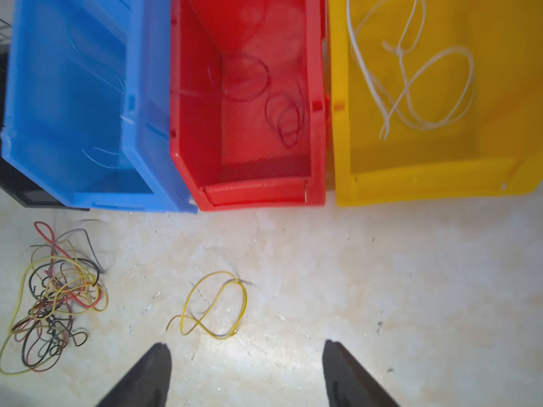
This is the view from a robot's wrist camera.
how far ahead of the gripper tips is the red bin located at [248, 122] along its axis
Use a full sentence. The axial distance from the jaws to the red bin located at [248, 122] is 7.9 inches.
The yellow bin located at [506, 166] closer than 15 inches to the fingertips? Yes
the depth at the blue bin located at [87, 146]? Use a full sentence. The blue bin located at [87, 146] has a depth from the camera of 10.3 inches.
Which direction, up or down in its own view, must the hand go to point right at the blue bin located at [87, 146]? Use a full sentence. As shown by the wrist cam, the gripper reaches the blue bin located at [87, 146] in aim by moving up.
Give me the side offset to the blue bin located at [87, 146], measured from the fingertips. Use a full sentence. The left/right gap between the gripper fingers and the blue bin located at [87, 146] measures 7.3 inches left.
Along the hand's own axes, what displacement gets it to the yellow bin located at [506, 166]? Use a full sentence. In the end effector's own frame, reaching the yellow bin located at [506, 166] takes a move of 6.3 inches right, 2.0 inches up and 3.1 inches forward.
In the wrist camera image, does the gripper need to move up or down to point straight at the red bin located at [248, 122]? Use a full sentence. To be aimed dead at the red bin located at [248, 122], I should move in my camera view up.
